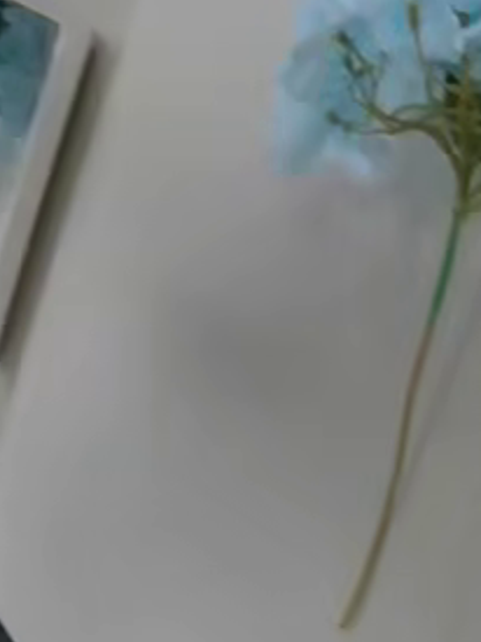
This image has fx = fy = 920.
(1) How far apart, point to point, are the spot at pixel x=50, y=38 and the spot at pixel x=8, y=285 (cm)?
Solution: 20.4 centimeters.
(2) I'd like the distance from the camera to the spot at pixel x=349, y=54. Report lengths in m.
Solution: 0.379 meters.
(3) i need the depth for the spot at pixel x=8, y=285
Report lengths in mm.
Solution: 766 millimeters.
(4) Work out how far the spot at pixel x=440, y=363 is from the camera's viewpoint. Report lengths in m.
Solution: 0.396 meters.
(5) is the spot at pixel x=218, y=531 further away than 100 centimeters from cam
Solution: No.
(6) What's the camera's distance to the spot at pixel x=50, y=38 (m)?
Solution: 0.727 meters.
